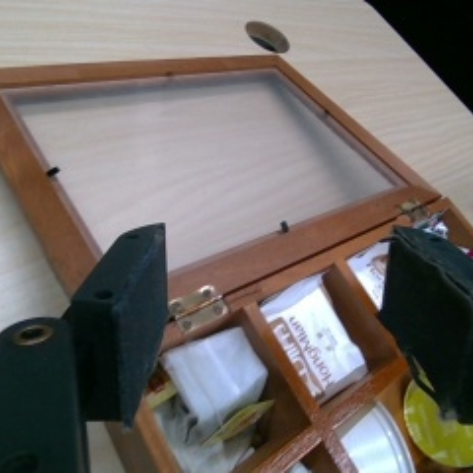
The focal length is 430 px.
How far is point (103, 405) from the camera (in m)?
0.073
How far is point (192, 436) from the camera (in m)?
0.167
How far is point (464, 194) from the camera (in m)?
0.421
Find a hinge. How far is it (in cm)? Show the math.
Position in the image: (198, 308)
Edges: (190, 294), (204, 324)
Apparent span = sqrt((204 - 190)**2 + (324 - 294)**2) = 33 px
Actual span ~ 1.5 cm
Depth = focal length * actual span / apparent span = 430 * 1.5 / 33 = 19.5 cm
